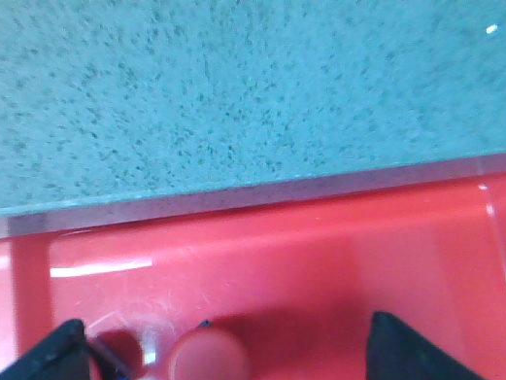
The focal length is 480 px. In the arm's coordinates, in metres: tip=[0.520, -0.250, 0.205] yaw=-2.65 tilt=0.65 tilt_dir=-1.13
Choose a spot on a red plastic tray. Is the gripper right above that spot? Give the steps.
Red plastic tray: pixel (294, 277)
Going straight down, the gripper lands at: (229, 358)
Error right in the image ≈ 0.043 m
Error up in the image ≈ 0.048 m
Image right, in the arm's axes = (cos(yaw), sin(yaw)) = (cos(-2.65), sin(-2.65)) = (-0.882, -0.472)
Image up, in the arm's axes = (-sin(yaw), cos(yaw)) = (0.472, -0.882)
Move = error right × image right + error up × image up = 0.043 × (-0.882, -0.472) + 0.048 × (0.472, -0.882) = (-0.015, -0.063) m
New position = tip + move = (0.520, -0.250) + (-0.015, -0.063) = (0.505, -0.313) m
Distance to move = √((-0.015)² + (-0.063)²) = 0.065 m
Lined up (within 0.02 m)? 0.065 ≥ 0.02, so no
